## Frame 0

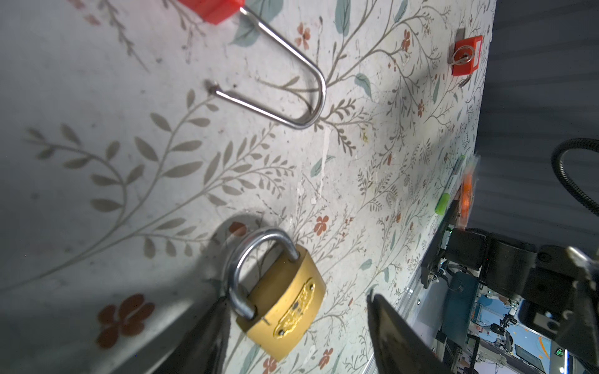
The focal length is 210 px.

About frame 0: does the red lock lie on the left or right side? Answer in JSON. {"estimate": "right"}
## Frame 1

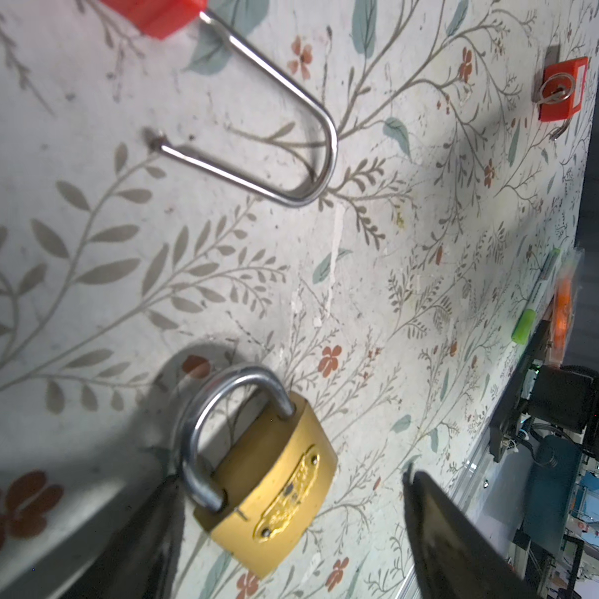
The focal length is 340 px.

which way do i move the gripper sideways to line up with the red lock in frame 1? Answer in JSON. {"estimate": "right"}
